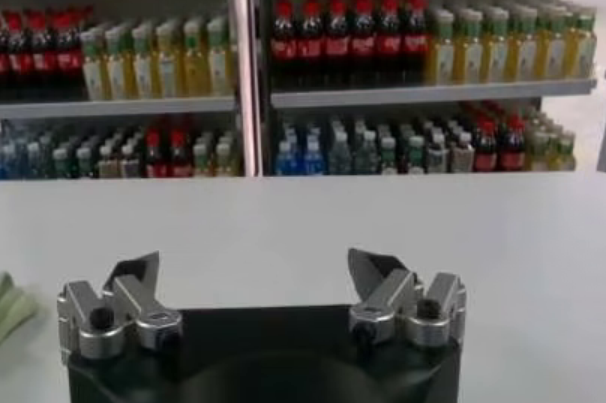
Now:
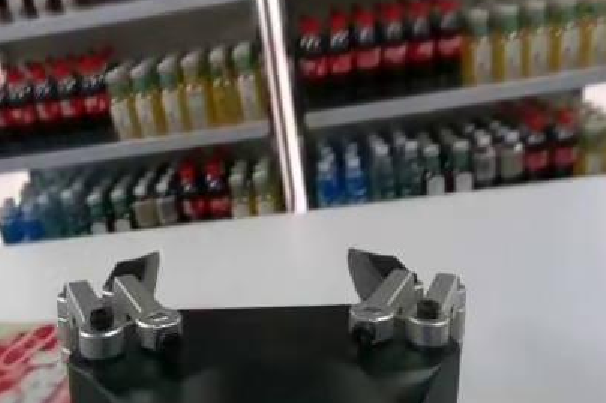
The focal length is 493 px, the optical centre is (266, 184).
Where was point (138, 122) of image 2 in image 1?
[109, 83]
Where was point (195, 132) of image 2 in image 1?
[164, 99]
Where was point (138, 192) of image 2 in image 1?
[104, 152]
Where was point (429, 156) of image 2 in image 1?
[386, 147]
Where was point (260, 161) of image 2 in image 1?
[224, 134]
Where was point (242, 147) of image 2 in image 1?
[208, 119]
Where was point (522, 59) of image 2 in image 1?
[481, 64]
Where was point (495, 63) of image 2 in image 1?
[456, 65]
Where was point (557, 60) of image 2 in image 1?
[513, 69]
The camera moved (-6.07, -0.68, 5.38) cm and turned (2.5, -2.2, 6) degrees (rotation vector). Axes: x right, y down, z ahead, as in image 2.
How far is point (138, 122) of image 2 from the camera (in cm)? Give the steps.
Match in image 1: (109, 83)
Lens distortion: small
With the camera's turn undone = (109, 83) rotated by (-2.5, 2.2, -6) degrees = (122, 122)
Parallax in x = 122 − 138 = -16 px
Pixels from centre = 122 − 266 = -144 px
Depth = (focal length × move right − pixels from centre × move ahead) ÷ parallax = (493 × (-6.07) − (-144) × 5.38) ÷ (-16) = (-2992.51 − (-774.72)) ÷ (-16) = -2217.79 ÷ (-16) = 138.6 cm
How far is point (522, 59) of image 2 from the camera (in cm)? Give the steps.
Match in image 1: (481, 64)
Lens distortion: small
With the camera's turn undone = (481, 64) rotated by (-2.5, 2.2, -6) degrees = (489, 62)
Parallax in x = 489 − 522 = -33 px
Pixels from centre = 489 − 266 = 223 px
Depth = (focal length × move right − pixels from centre × move ahead) ÷ parallax = (493 × (-6.07) − 223 × 5.38) ÷ (-33) = (-2992.51 − 1199.74) ÷ (-33) = -4192.25 ÷ (-33) = 127.0 cm
